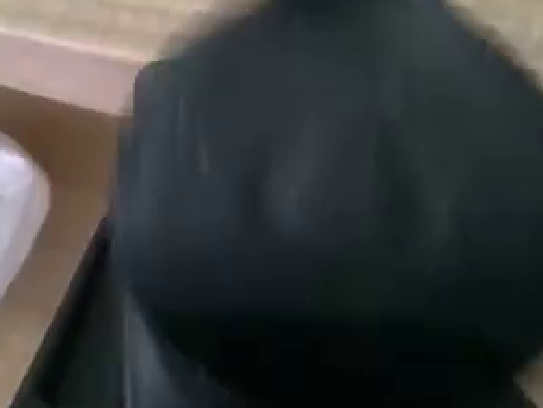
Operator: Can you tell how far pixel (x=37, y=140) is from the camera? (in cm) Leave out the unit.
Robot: 45.3
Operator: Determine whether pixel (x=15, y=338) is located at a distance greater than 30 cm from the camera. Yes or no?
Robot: yes
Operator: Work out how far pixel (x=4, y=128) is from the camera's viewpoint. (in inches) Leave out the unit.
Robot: 18.4
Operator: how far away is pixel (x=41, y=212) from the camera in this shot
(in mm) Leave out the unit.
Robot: 380
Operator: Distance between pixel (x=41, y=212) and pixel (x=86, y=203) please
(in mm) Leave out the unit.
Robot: 39
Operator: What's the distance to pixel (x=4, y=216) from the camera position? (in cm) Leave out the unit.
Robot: 35.1
